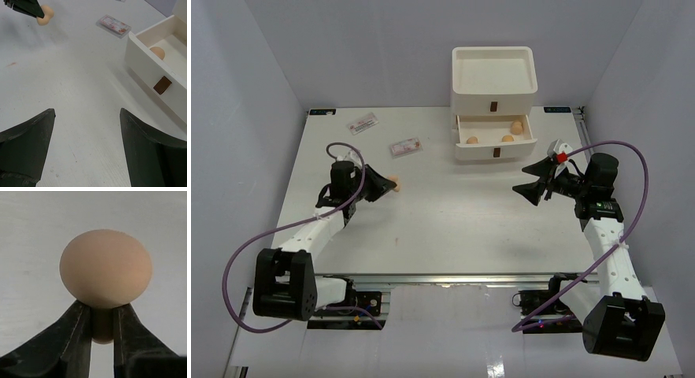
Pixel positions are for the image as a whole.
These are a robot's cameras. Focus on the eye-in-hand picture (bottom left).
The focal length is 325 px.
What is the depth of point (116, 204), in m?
0.313
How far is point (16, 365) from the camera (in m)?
0.071
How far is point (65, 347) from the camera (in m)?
0.087
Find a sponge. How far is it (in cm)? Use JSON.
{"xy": [105, 268], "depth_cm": 12.4}
